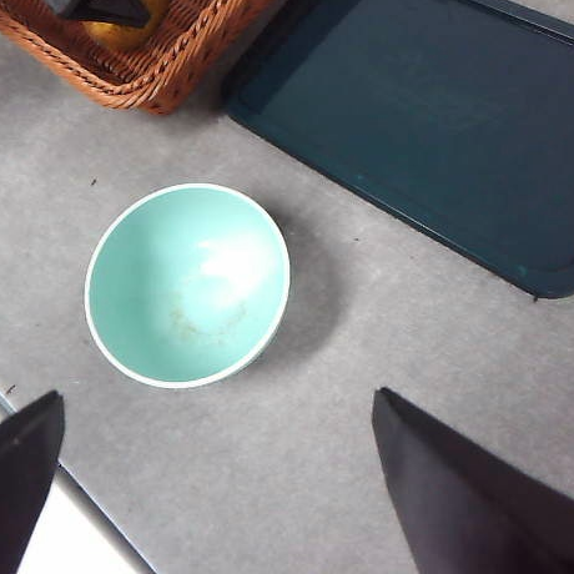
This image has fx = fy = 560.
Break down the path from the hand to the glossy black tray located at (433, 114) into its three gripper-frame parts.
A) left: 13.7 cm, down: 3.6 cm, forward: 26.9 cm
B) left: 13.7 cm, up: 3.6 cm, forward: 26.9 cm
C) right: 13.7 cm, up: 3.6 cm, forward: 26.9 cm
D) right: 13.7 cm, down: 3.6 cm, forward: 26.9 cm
C) right: 13.7 cm, up: 3.6 cm, forward: 26.9 cm

